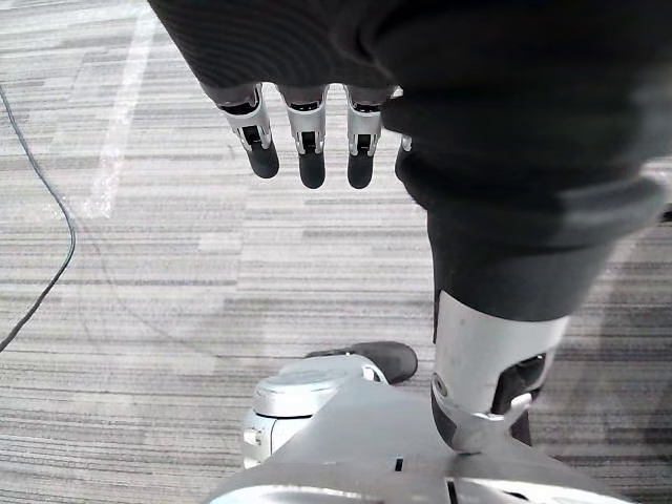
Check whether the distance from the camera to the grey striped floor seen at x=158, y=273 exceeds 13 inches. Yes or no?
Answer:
yes
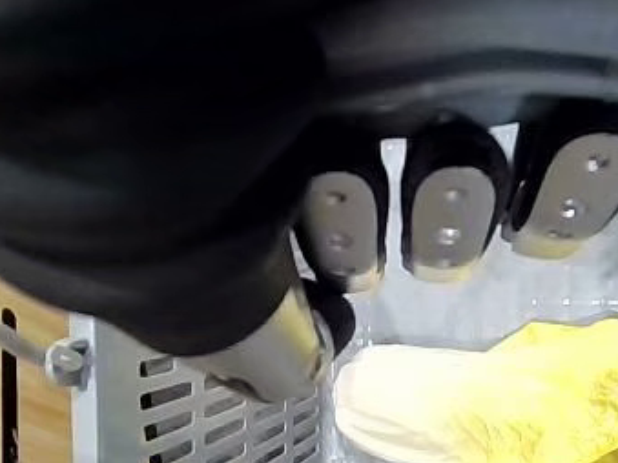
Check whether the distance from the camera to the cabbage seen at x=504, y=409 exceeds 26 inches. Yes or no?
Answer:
no
